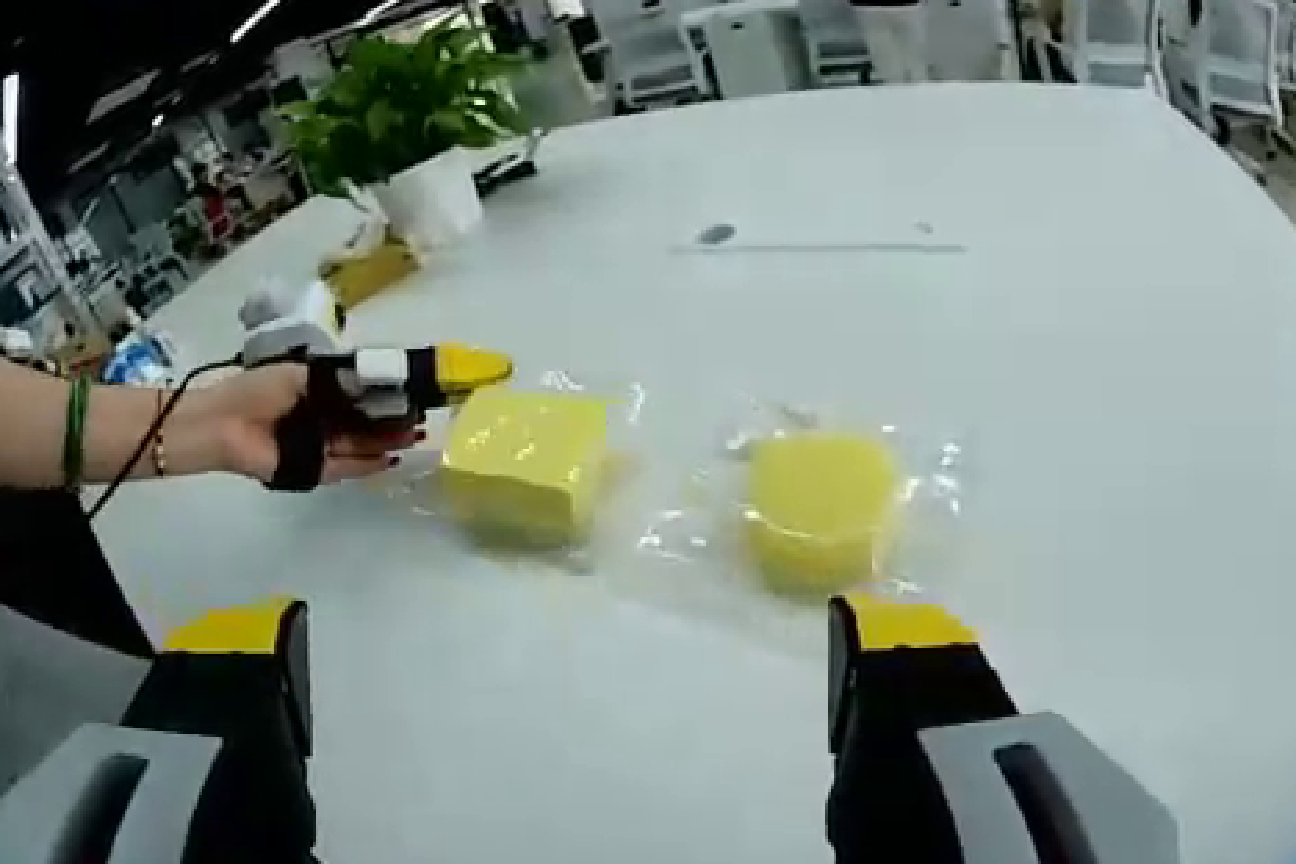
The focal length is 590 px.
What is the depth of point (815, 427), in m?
0.328
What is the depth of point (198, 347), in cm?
96.2
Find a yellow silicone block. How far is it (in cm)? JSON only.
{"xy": [522, 469], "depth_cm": 31.4}
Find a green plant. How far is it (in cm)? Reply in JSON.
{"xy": [405, 103], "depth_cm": 73.1}
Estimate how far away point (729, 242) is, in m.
0.558
